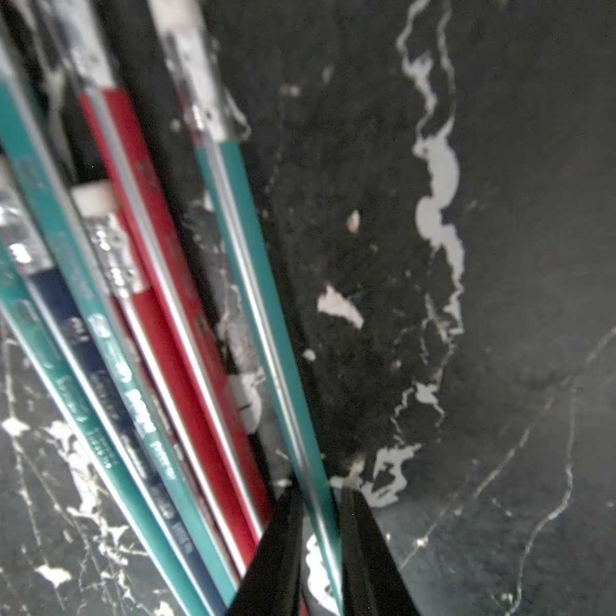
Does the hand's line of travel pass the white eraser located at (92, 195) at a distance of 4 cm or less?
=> no
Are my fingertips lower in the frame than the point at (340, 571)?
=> no
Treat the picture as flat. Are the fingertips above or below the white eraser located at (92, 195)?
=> below
